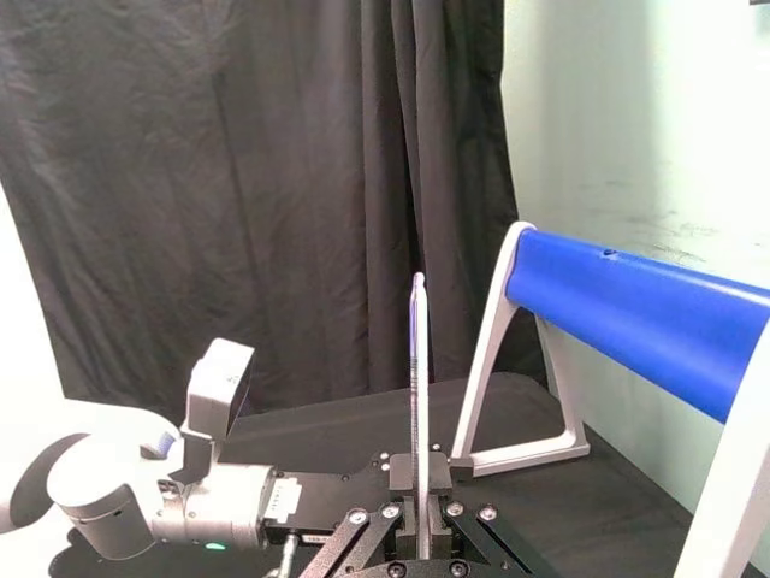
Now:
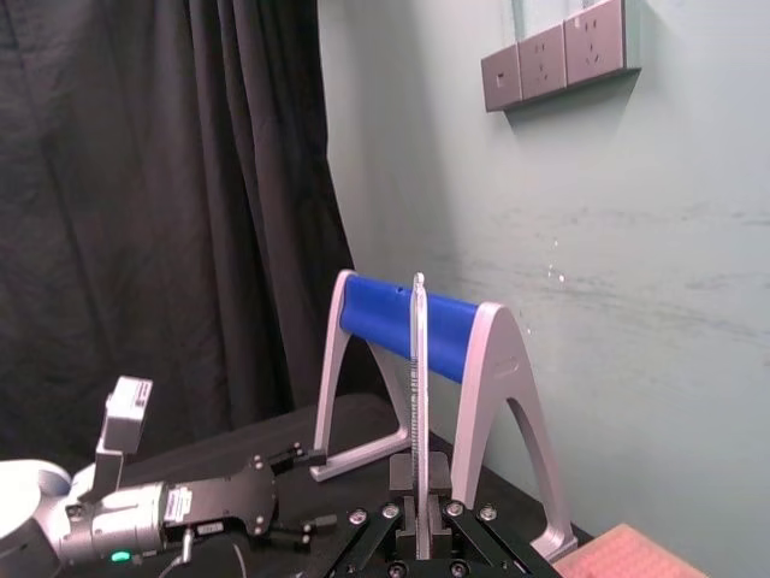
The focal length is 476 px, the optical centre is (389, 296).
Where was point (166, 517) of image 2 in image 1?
[268, 513]
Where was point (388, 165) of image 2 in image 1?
[574, 100]
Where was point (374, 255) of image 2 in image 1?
[543, 212]
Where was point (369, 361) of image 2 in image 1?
[524, 334]
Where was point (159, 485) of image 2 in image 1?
[265, 469]
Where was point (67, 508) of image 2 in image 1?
[159, 483]
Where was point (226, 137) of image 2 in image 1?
[388, 67]
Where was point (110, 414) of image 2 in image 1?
[192, 389]
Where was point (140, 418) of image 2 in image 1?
[228, 398]
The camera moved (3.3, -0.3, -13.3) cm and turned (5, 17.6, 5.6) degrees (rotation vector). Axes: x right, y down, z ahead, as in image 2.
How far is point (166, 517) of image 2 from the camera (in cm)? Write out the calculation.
In image 1: (268, 513)
Lens distortion: small
Without the rotation = (268, 513) rotated by (-5, -17.6, -5.6) degrees = (112, 621)
Disparity in y = 621 - 517 = 104 px
Pixels from centre = 621 - 296 = 325 px
Depth = (focal length · move down - pixels from centre · move ahead) / disparity = (476 · (-0.3) - 325 · (-13.3)) / 104 = (-142.8 - (-4322.5)) / 104 = 4179.7 / 104 = 40.2 cm
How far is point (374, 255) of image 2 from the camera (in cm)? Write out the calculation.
In image 1: (543, 212)
Lens distortion: small
Without the rotation = (543, 212) rotated by (-5, -17.6, -5.6) degrees = (385, 251)
Disparity in x = 385 - 374 = 11 px
Pixels from centre = 385 - 389 = -4 px
Depth = (focal length · move right - pixels from centre · move ahead) / disparity = (476 · 3.3 - (-4) · (-13.3)) / 11 = (1570.8 - 53.2) / 11 = 1517.6 / 11 = 138.0 cm
